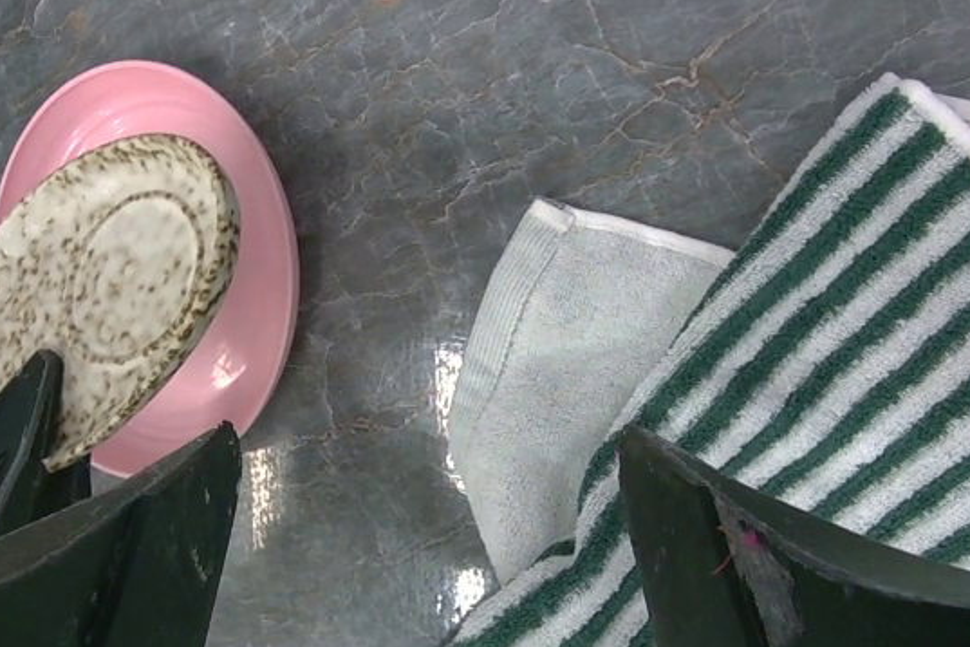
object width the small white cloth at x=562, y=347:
6cm
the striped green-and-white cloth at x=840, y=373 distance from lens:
23cm
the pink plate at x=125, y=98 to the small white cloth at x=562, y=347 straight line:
24cm
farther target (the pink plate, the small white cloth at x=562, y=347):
the pink plate
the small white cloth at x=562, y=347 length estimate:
12cm
